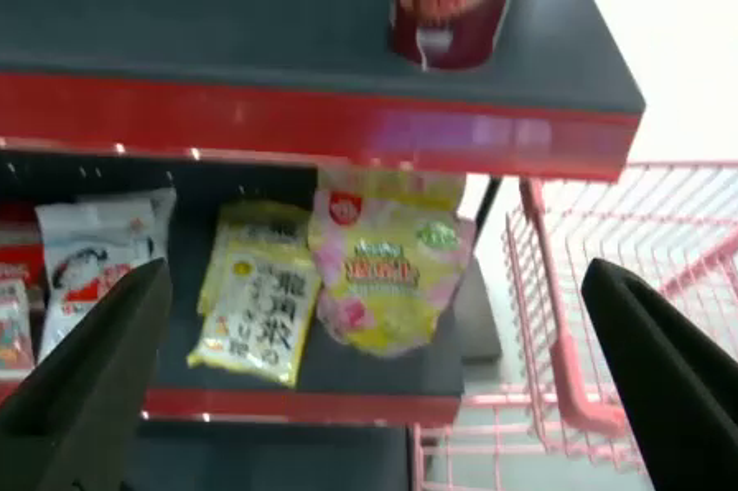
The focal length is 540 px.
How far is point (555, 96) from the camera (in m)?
0.301
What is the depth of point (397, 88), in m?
0.296
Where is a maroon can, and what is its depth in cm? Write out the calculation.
Position in the image: (442, 30)
Edge pixels: (391, 34), (498, 34)
Apparent span = 498 - 391 = 107 px
True span ≈ 5.9 cm
Distance from the camera = focal length · true span / apparent span = 540 · 5.9 / 107 = 29.8 cm
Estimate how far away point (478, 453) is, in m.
1.059
